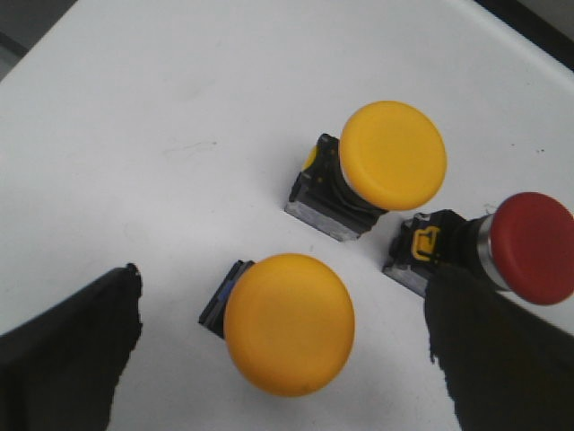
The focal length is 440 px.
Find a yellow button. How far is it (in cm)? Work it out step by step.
Position in the image: (290, 316)
Endpoints: (289, 254), (289, 395)
Span in the image = 395 - 254 = 141 px
Physical span: about 3.8 cm
Distance = focal length * physical span / span in the image = 440 * 3.8 / 141 = 11.9 cm
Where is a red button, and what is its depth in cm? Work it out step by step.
Position in the image: (533, 224)
Endpoints: (531, 192), (531, 302)
Span in the image = 302 - 192 = 110 px
Physical span: about 3.8 cm
Distance = focal length * physical span / span in the image = 440 * 3.8 / 110 = 15.2 cm
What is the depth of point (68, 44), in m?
0.20
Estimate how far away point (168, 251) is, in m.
0.19
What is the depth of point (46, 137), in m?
0.19
